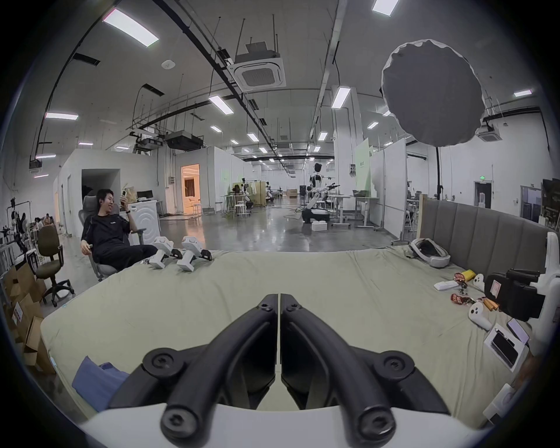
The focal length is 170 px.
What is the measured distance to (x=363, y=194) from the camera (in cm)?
350.5

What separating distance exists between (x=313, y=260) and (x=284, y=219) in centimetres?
398.8

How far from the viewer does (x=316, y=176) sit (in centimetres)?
396.2

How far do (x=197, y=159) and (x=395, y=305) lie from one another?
8.014 metres

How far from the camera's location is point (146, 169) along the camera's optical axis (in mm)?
5383

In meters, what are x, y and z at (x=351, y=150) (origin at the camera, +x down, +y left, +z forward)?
(-2.707, -2.621, 5.319)

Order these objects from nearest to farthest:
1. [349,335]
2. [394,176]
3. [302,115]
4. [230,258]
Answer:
[349,335] < [230,258] < [394,176] < [302,115]

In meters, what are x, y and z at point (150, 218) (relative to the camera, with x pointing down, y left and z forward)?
(-0.096, 1.995, 2.047)

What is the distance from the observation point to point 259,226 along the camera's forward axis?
164.91 inches

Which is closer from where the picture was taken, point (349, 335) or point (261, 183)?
point (349, 335)

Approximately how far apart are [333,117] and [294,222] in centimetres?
453.0

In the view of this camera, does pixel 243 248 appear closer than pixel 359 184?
Yes

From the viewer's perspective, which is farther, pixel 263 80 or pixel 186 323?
pixel 263 80

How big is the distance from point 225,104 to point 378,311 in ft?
16.902

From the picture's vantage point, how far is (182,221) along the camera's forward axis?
16.947ft

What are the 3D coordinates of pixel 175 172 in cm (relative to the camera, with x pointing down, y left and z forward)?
(-246.0, 492.1, 654.0)

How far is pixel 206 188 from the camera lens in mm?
6685

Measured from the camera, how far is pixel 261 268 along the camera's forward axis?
814 millimetres

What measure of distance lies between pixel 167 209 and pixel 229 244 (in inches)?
206.85

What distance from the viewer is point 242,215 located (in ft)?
18.827

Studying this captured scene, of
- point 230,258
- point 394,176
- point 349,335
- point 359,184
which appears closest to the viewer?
point 349,335

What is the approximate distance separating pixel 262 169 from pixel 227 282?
24.158 ft

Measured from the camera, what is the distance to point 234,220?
16.662ft
